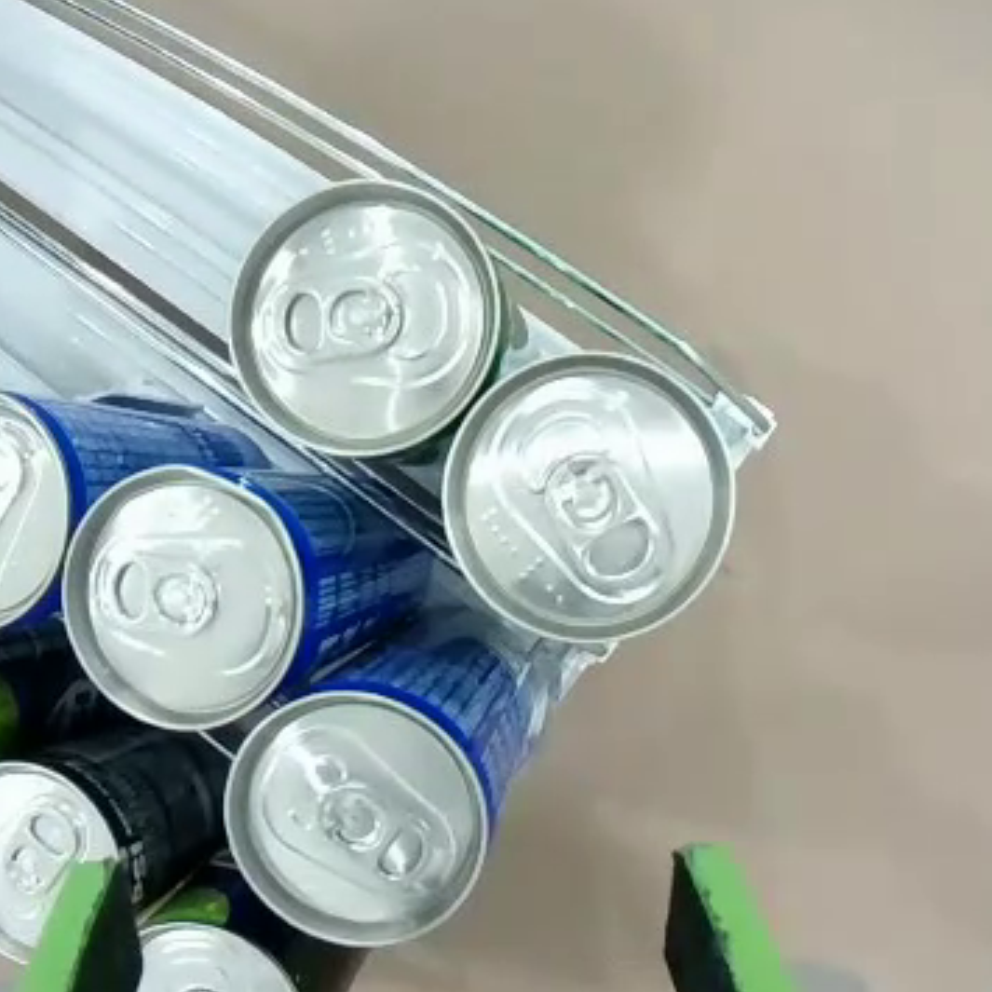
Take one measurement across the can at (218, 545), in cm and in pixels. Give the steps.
Real span ≈ 4.9 cm
Opposite edges: (172, 468), (301, 684)
Span in the image = √((301 − 172)² + (684 − 468)²) = 252 px
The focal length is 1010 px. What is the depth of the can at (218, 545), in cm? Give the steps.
Depth = focal length × real span ÷ span in the image = 1010 × 4.9 ÷ 252 = 19.6 cm
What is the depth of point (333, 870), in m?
0.189
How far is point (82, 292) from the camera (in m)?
0.340
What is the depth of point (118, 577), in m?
0.196
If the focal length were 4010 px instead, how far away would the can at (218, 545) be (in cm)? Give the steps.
Depth = focal length × real span ÷ span in the image = 4010 × 4.9 ÷ 252 = 78.0 cm
